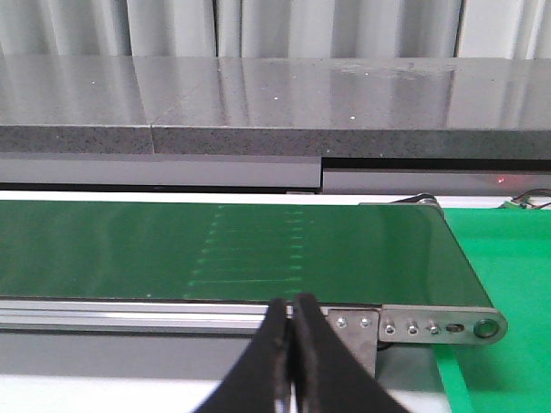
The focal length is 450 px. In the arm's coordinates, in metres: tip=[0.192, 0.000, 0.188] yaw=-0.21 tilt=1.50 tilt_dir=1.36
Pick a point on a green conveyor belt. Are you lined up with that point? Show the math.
Green conveyor belt: at (521, 389)
Spot straight below the gripper: below the picture
Offset right in the picture ≈ 0.162 m
Offset up in the picture ≈ 0.147 m
Picture right, in the arm's axes = (cos(yaw), sin(yaw)) = (cos(-0.21), sin(-0.21)) = (0.978, -0.208)
Picture up, in the arm's axes = (-sin(yaw), cos(yaw)) = (0.208, 0.978)
Move = offset right × picture right + offset up × picture up = 0.162 × (0.978, -0.208) + 0.147 × (0.208, 0.978) = (0.189, 0.110) m
Goal = tip + move = (0.192, 0.000) + (0.189, 0.110) = (0.381, 0.110) m
Distance to move = √(0.189² + 0.110²) = 0.219 m
Lined up (within 0.02 m)? 0.219 ≥ 0.02, so no
